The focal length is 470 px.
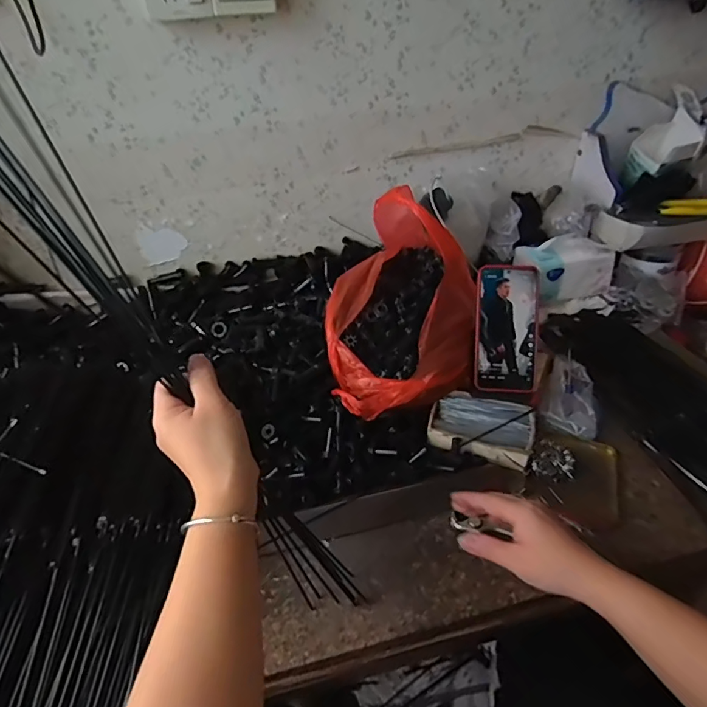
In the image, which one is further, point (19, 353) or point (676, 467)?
point (19, 353)

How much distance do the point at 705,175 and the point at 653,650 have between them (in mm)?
891

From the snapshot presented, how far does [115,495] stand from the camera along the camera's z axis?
0.517 metres

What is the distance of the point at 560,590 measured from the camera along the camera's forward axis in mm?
402

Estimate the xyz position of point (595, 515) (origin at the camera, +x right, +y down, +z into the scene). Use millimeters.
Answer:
(276, 184, 546)

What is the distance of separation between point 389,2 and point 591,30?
0.383 metres

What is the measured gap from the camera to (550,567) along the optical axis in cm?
40.7

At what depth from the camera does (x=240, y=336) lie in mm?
716

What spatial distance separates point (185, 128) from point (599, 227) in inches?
29.55

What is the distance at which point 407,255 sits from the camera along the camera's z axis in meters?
0.747

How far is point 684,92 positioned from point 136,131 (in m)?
0.967

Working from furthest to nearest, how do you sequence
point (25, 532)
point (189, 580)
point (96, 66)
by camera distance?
1. point (96, 66)
2. point (25, 532)
3. point (189, 580)

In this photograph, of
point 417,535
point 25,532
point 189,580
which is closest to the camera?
point 189,580

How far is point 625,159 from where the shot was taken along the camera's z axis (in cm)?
91.2

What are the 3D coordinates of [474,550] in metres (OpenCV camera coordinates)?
(0.111, 0.180, 0.440)

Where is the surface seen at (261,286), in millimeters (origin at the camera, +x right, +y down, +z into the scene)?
(-173, -126, 876)

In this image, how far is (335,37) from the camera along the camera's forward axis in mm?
717

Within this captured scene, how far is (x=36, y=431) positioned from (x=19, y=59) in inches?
20.12

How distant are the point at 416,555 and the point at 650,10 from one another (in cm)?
95.6

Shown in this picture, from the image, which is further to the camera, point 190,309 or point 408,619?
point 190,309

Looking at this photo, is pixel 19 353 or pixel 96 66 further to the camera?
pixel 19 353

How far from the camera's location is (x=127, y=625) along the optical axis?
1.410 ft

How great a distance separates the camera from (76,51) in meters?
0.647
